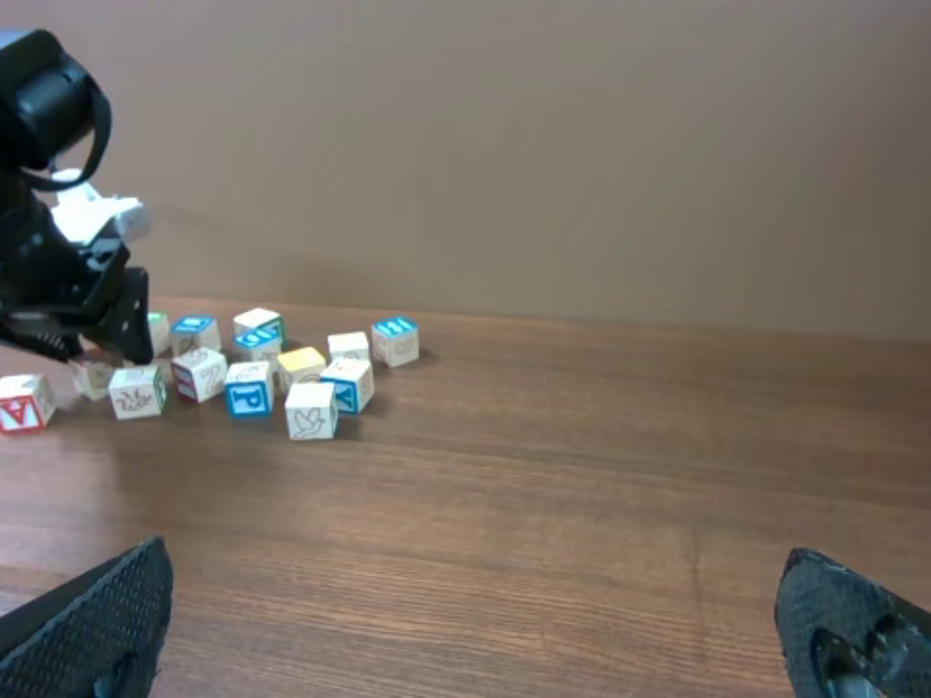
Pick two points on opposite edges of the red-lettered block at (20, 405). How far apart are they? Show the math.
Physical size ≈ 3.9 cm
Edge pixels: (17, 377), (24, 431)
Apparent size = √((24 − 17)² + (431 − 377)²) = 54 px
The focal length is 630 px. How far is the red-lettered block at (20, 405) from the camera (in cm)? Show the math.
Distance = focal length × physical size ÷ apparent size = 630 × 3.9 ÷ 54 = 45.5 cm
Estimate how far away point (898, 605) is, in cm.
7.2
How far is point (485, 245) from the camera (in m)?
0.60
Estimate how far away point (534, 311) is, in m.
0.62
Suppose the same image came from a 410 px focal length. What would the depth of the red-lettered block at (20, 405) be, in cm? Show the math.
Distance = focal length × physical size ÷ apparent size = 410 × 3.9 ÷ 54 = 29.6 cm
